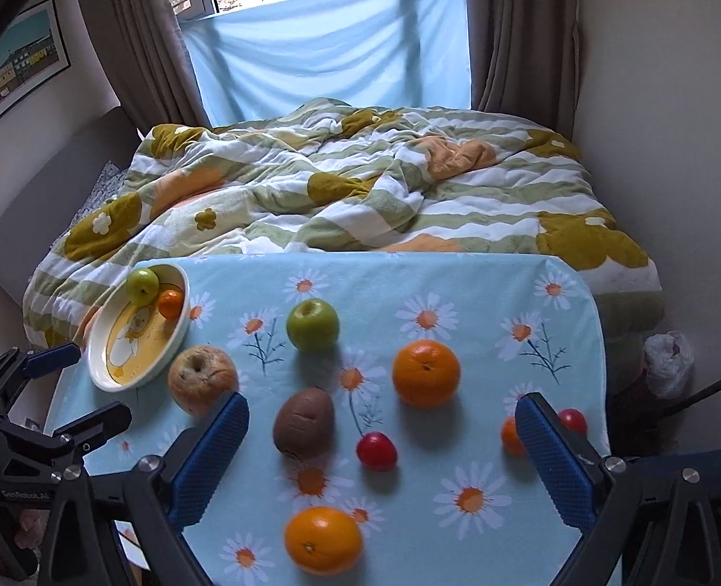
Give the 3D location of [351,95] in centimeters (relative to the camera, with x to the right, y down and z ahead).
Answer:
(-5.4, -93.5, 129.9)

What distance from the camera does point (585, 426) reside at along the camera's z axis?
0.201 metres

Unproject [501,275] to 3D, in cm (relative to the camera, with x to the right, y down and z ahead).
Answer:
(16.1, -2.1, 33.9)

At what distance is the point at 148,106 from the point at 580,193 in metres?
1.817

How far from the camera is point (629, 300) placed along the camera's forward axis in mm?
382

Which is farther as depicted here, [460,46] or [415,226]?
[460,46]

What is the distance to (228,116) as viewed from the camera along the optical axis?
4.657 ft

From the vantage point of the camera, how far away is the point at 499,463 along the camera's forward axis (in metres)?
0.220

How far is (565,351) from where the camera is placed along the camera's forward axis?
0.883 ft

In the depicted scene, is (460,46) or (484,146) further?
(460,46)

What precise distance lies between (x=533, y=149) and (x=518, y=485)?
956mm

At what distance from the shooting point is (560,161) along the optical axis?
74.5 cm

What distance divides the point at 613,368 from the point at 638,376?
10.6cm

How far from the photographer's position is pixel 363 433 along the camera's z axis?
259mm

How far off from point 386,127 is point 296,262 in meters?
0.790

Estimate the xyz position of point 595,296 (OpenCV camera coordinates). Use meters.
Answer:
(0.374, 0.002, 0.410)

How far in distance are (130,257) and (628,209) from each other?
1475mm

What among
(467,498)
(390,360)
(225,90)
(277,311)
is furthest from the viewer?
(225,90)

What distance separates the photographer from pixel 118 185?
104.3 centimetres

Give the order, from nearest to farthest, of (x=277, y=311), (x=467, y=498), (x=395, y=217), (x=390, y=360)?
(x=467, y=498), (x=390, y=360), (x=277, y=311), (x=395, y=217)

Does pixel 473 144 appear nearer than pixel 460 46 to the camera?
Yes

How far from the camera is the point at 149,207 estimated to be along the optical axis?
0.823 m

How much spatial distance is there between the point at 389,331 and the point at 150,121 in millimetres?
1708
